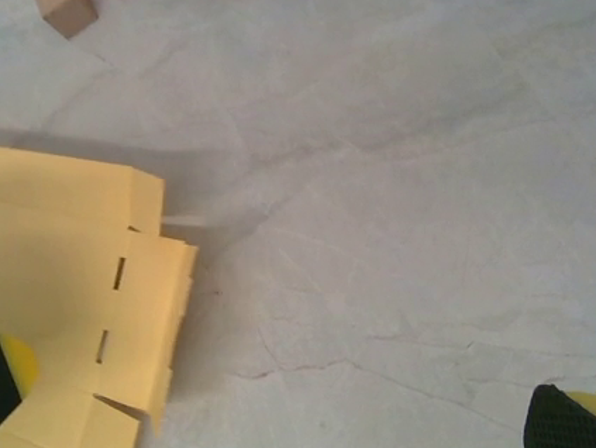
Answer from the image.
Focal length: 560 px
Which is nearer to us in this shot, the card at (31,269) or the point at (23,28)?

the card at (31,269)

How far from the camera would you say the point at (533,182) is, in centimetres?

28.8 cm

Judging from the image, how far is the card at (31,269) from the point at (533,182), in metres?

0.295 m

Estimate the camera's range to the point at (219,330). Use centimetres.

31.3 cm

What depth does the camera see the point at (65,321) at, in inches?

12.9 in

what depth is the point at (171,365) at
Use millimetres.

315 mm

